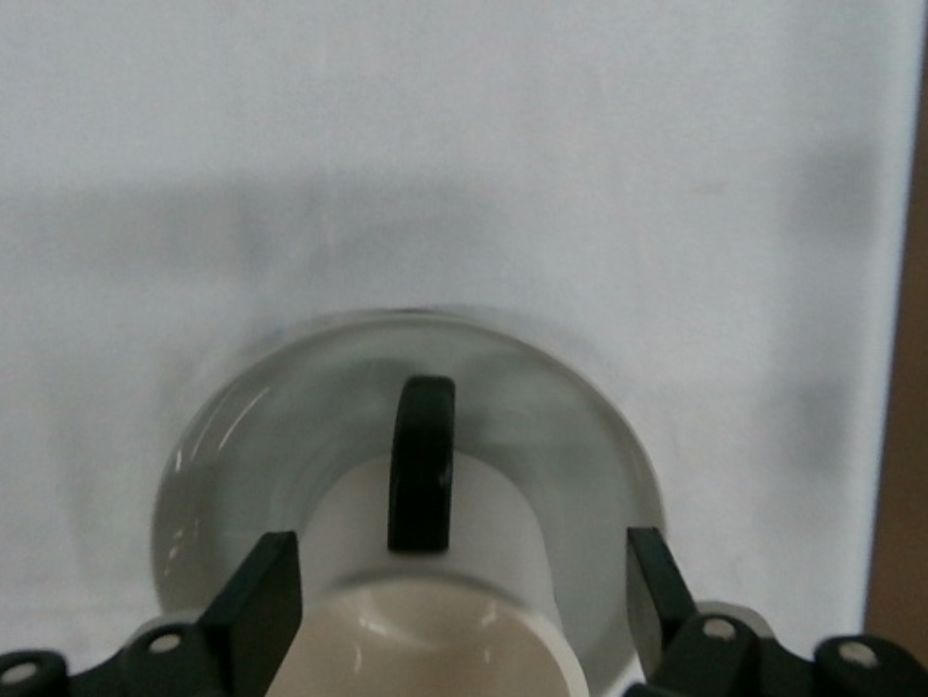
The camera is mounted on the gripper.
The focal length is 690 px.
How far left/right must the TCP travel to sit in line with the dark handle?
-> left 0.5 inches
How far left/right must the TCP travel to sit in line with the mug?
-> left 0.2 inches
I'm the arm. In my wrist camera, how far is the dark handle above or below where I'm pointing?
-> up 0.6 inches
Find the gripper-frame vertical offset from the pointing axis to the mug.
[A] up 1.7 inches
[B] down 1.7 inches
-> [B] down 1.7 inches
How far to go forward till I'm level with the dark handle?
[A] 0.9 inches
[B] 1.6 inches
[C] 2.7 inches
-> [A] 0.9 inches
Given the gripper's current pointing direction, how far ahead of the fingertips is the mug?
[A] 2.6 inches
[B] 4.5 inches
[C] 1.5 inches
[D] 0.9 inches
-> [C] 1.5 inches
